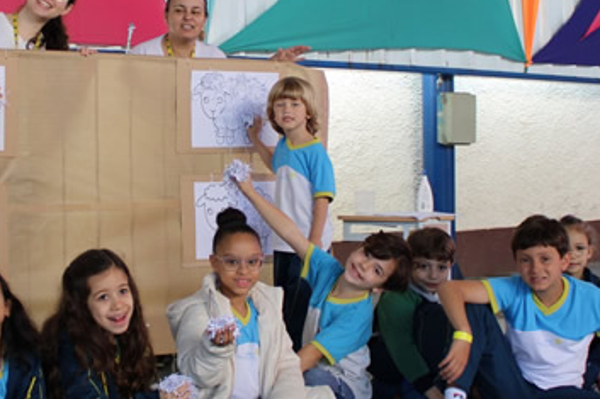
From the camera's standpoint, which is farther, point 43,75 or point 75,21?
point 75,21

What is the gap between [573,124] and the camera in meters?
10.5

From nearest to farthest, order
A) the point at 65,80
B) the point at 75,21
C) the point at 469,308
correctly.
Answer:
the point at 469,308, the point at 65,80, the point at 75,21

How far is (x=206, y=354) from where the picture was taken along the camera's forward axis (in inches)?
146

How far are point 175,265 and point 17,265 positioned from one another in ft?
2.55

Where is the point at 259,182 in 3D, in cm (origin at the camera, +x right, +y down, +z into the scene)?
(-22, -9, 528)

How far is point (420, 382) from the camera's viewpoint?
14.8 ft

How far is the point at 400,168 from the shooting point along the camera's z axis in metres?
9.07

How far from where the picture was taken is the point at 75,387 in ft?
11.4

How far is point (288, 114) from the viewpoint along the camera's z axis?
4.91 metres

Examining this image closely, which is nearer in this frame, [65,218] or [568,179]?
[65,218]

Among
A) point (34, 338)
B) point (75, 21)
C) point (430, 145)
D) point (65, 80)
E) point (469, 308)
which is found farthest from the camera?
point (430, 145)

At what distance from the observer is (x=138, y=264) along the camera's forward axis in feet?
16.4

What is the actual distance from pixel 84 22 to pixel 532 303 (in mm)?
4155

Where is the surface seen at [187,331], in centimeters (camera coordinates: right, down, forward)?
(-43, 51, 382)

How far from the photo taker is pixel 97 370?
3528mm

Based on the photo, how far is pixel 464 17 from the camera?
8.87 metres

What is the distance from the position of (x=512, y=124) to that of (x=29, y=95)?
6.24 metres

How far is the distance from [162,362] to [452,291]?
192 centimetres

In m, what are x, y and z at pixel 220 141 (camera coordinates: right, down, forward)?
(-0.41, -0.30, 5.16)

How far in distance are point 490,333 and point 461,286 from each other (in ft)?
0.74

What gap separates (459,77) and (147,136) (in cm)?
504

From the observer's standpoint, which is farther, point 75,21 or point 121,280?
point 75,21
